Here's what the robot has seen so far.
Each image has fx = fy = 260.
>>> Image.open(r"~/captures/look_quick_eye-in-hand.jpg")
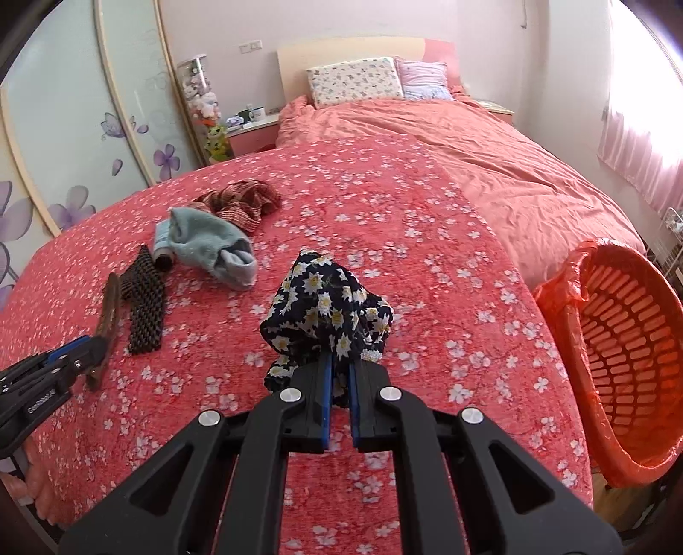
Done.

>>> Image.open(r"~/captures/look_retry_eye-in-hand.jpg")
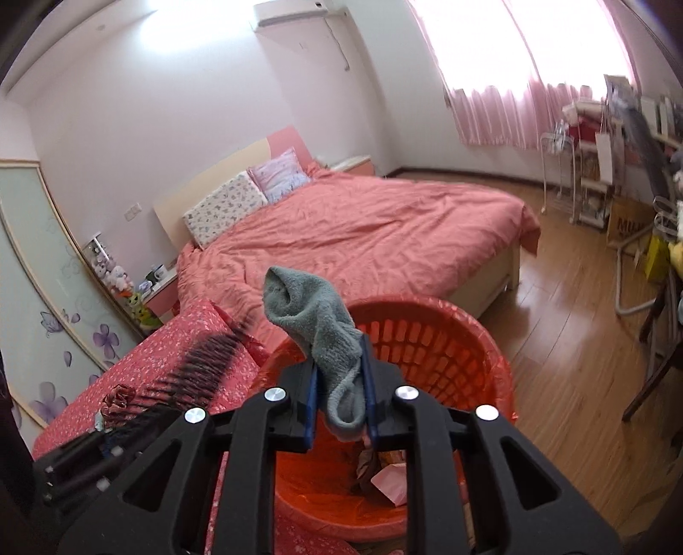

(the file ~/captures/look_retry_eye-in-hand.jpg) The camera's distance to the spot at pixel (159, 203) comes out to sixty-nine inches.
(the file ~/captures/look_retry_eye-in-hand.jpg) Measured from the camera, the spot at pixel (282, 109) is eighty inches away.
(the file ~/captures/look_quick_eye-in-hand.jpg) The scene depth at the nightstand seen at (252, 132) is sixty-two inches.
